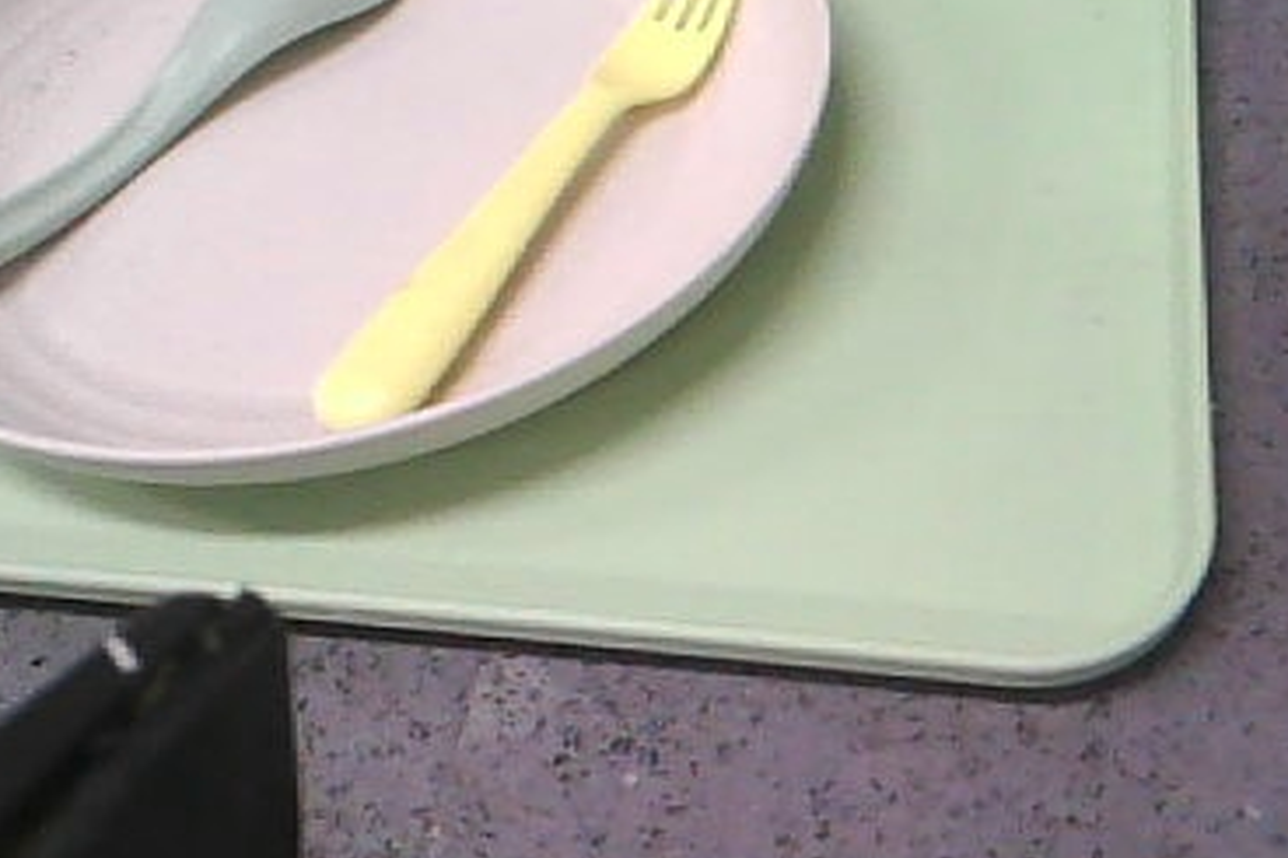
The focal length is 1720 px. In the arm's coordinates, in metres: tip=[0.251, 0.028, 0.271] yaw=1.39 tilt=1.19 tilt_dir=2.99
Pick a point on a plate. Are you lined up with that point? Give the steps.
Plate: pixel (159, 344)
Where the gripper would land if it went straight down: below the picture
Error right in the picture ≈ -0.150 m
Error up in the picture ≈ 0.189 m
Picture right, in the arm's axes = (cos(yaw), sin(yaw)) = (cos(1.39), sin(1.39)) = (0.180, 0.984)
Picture up, in the arm's axes = (-sin(yaw), cos(yaw)) = (-0.984, 0.180)
Move = error right × picture right + error up × picture up = -0.150 × (0.180, 0.984) + 0.189 × (-0.984, 0.180) = (-0.213, -0.114) m
Target = tip + move = (0.251, 0.028) + (-0.213, -0.114) = (0.038, -0.086) m
Length of the move = √((-0.213)² + (-0.114)²) = 0.242 m
Lined up (within 0.02 m)? 0.242 ≥ 0.02, so no
